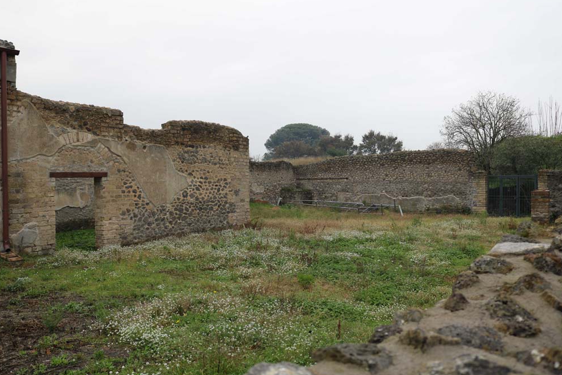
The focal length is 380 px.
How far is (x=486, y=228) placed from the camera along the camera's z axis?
12.1 m

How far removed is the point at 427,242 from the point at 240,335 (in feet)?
23.5

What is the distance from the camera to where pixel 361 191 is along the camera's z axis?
2105cm

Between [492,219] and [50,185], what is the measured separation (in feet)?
47.4

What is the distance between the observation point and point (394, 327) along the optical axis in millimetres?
2293

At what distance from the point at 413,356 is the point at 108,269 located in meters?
6.79

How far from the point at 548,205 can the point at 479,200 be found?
8.74 meters

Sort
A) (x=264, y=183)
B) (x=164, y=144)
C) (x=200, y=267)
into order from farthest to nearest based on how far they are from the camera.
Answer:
(x=264, y=183), (x=164, y=144), (x=200, y=267)

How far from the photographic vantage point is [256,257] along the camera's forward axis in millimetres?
8225

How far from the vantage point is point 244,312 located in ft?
16.0

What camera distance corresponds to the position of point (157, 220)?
1075 cm

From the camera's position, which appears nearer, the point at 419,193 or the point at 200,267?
the point at 200,267

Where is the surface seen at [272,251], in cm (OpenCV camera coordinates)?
(-19, 147, 883)

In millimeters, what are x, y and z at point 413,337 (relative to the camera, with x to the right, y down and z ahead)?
(678, 770, 1971)

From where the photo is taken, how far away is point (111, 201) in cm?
967

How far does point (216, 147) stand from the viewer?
1258 centimetres

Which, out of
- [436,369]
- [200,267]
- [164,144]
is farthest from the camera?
[164,144]

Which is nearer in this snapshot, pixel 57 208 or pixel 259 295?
pixel 259 295

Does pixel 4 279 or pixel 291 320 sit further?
pixel 4 279

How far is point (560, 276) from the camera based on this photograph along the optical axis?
294 centimetres

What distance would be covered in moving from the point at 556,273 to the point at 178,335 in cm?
364

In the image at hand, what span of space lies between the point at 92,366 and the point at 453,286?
129 inches

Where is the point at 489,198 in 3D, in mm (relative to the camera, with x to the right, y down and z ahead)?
(9335, 480, 17190)
